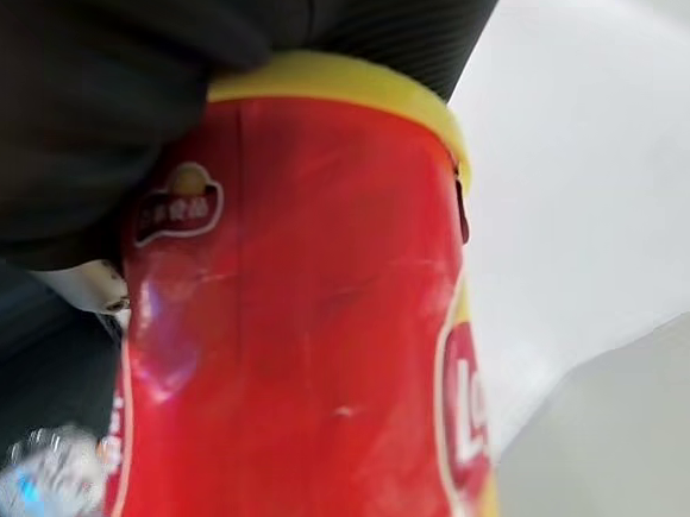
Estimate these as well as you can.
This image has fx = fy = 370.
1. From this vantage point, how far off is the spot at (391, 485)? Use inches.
2.3in
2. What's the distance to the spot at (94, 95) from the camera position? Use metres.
0.050m
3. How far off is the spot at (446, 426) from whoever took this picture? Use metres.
0.065m
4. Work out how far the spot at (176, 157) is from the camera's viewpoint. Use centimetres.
6.5cm
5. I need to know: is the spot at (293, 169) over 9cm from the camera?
no
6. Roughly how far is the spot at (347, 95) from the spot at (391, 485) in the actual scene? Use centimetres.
6.4cm
